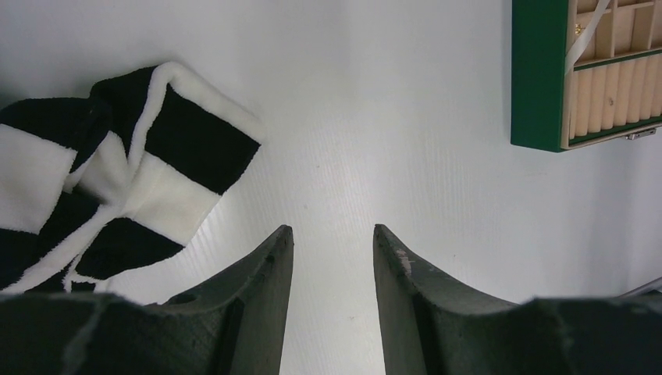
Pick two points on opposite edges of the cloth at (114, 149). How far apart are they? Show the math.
True size ≈ 14.0 cm
Edges: (97, 83), (145, 266)
Apparent size = √((145 − 97)² + (266 − 83)²) = 189 px
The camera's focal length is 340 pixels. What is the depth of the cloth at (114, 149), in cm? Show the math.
Distance = focal length × true size / apparent size = 340 × 14.0 / 189 = 25.2 cm
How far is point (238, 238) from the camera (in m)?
0.303
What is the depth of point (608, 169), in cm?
42.5
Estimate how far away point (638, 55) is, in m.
0.314
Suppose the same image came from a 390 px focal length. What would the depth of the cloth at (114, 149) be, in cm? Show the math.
Distance = focal length × true size / apparent size = 390 × 14.0 / 189 = 28.9 cm
